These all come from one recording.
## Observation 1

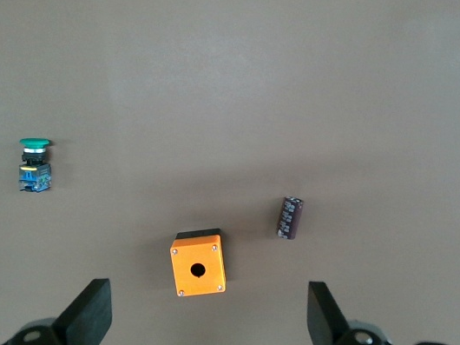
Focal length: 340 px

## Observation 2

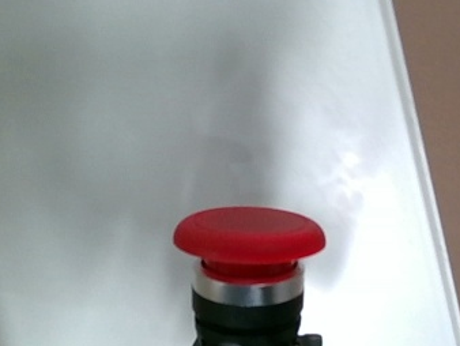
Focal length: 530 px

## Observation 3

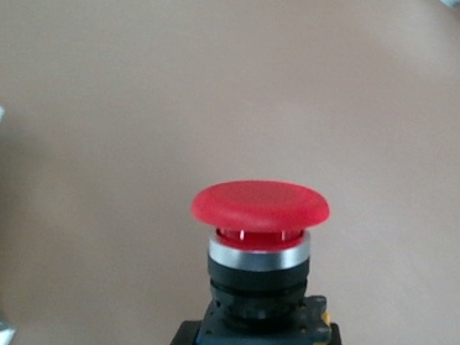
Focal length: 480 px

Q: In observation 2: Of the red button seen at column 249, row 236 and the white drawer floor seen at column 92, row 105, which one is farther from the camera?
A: white drawer floor
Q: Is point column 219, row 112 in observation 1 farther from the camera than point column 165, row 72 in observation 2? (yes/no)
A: Yes
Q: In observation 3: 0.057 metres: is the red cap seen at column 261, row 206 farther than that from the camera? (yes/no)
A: Yes
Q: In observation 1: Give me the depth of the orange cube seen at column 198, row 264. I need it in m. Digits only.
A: 0.507
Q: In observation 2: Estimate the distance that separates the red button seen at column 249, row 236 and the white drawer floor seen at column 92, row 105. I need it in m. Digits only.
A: 0.111
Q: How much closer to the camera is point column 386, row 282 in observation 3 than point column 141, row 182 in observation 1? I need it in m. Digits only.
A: 0.077
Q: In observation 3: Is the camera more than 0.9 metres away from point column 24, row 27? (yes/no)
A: No
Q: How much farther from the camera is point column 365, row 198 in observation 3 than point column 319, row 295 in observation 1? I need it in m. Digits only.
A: 0.343
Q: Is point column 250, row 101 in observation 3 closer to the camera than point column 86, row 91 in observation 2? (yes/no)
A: No
